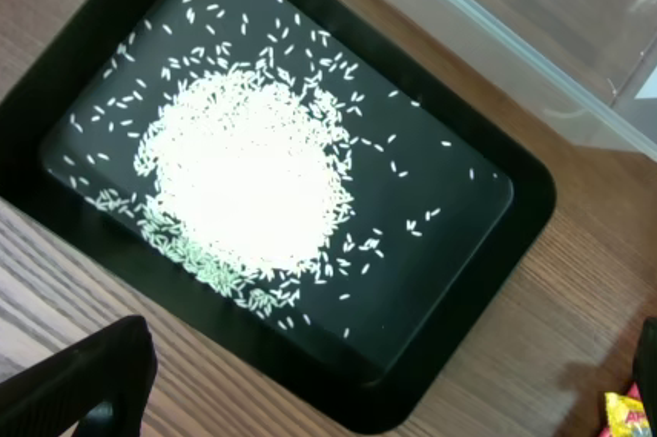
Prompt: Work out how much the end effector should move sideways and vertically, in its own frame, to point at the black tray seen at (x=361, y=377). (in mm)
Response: The in-plane displacement from the gripper axis to the black tray seen at (x=361, y=377) amounts to 23 millimeters to the left and 186 millimeters down.

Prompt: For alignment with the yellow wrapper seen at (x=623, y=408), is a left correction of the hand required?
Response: no

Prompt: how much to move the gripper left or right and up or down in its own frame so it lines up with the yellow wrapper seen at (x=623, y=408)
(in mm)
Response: It's 152 millimeters to the right and 220 millimeters down in the gripper's frame.

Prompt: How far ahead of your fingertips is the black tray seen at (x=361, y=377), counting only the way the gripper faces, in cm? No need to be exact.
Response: About 15 centimeters.

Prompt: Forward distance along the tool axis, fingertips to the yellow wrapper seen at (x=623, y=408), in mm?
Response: Around 156 millimeters forward.

